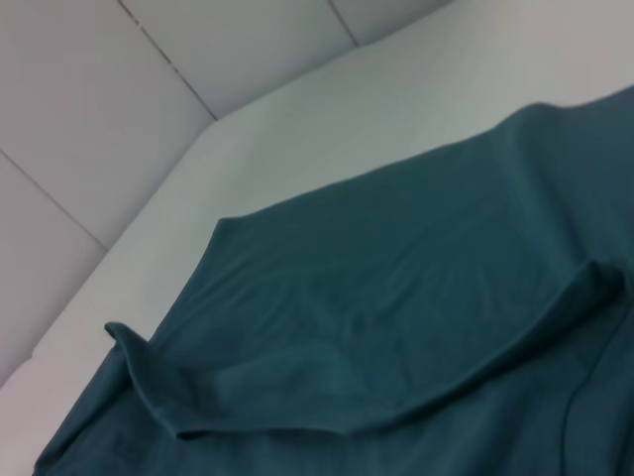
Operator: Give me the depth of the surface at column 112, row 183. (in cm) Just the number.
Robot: 104.4
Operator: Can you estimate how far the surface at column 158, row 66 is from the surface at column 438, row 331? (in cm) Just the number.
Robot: 93.4
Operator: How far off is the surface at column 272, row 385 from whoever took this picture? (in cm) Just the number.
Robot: 46.4
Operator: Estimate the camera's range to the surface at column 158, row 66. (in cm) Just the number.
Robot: 115.2
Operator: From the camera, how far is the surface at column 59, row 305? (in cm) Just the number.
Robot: 94.0
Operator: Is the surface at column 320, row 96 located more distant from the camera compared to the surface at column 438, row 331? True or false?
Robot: True.
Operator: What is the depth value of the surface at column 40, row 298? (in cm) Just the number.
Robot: 91.8
